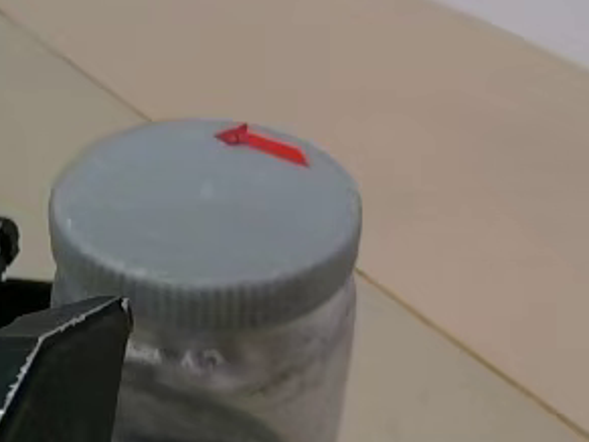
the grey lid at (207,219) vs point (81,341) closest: Point (81,341).
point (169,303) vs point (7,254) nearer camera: Point (169,303).
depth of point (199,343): 12 cm.
